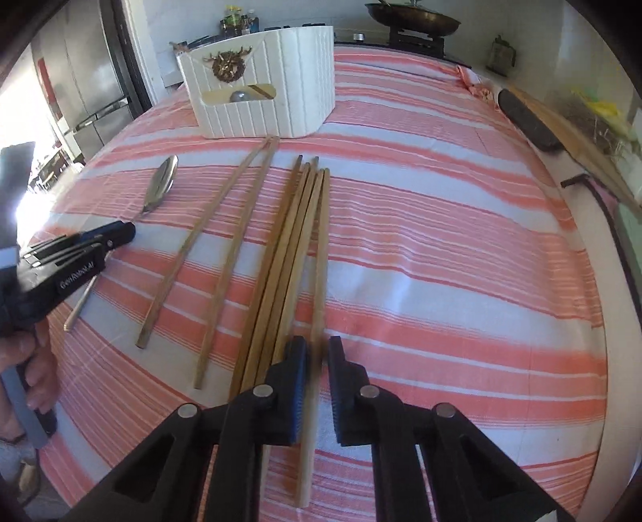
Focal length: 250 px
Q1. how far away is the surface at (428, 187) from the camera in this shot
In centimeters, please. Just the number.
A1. 18.1

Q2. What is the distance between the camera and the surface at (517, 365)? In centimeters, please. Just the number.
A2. 10.6

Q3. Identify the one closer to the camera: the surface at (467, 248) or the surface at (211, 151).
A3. surface at (467, 248)

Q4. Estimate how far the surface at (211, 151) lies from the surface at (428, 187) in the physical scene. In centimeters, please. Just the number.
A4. 22.6

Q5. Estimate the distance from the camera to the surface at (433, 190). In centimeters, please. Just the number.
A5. 17.9

